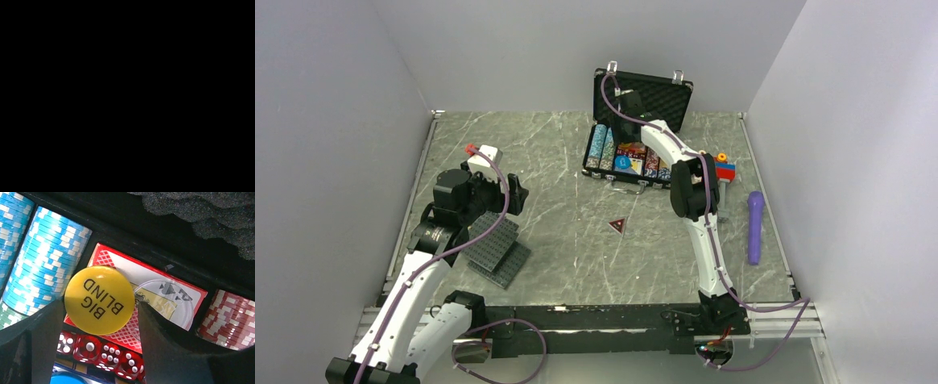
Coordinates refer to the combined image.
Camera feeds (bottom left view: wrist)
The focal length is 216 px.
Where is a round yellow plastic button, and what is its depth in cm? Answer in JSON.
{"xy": [99, 300], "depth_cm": 15.2}
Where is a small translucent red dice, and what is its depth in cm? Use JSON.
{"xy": [104, 350], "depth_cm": 16.9}
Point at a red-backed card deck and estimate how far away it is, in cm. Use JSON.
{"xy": [113, 259], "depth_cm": 15.6}
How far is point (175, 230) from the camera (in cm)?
13.9
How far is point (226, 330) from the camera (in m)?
0.151
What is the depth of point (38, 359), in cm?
9.8
